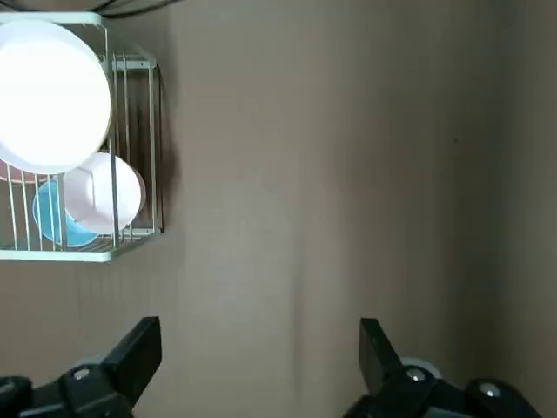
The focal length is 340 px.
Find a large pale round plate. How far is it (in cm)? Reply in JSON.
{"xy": [55, 87], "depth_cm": 42.9}
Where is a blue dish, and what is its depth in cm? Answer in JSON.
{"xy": [78, 237], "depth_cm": 56.0}
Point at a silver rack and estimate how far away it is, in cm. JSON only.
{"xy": [130, 69], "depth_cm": 59.3}
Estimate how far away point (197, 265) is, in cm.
62.9
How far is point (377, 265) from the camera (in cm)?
61.1
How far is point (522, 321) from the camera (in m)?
0.608
